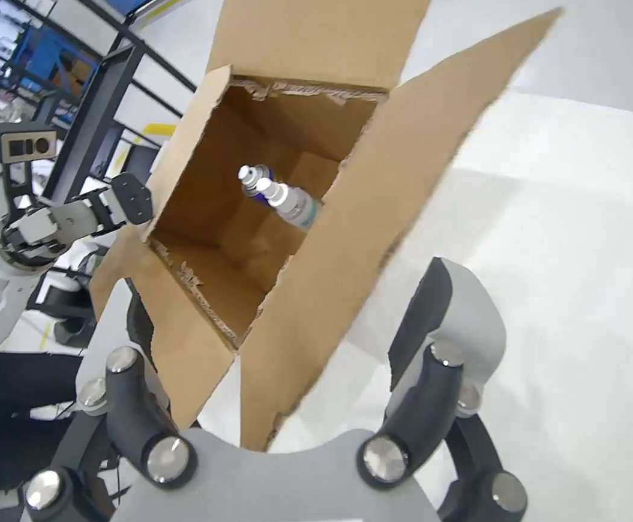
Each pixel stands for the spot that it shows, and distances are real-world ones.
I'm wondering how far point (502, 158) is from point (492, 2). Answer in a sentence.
They're about 120.9 cm apart.
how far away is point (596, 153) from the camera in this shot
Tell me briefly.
Depth: 27.3 cm.
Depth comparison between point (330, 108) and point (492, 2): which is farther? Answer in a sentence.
Point (492, 2) lies farther out.
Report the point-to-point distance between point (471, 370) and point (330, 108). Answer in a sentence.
That's roughly 25.9 cm.
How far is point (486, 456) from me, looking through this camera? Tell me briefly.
Looks like 7.5 cm.
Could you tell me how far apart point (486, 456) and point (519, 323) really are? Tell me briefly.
Estimated: 24.8 cm.
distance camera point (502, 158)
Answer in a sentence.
Point (502, 158) sits about 31.4 cm away.
